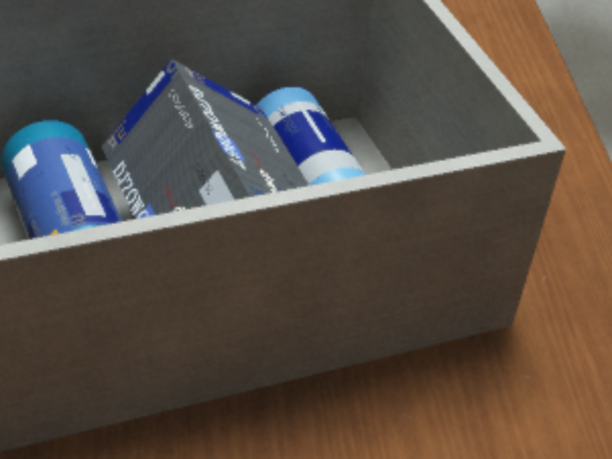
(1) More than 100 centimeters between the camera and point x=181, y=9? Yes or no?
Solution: No
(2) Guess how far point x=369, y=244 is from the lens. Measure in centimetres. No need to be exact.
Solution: 58 centimeters
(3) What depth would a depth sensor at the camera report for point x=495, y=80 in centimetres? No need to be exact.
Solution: 63 centimeters
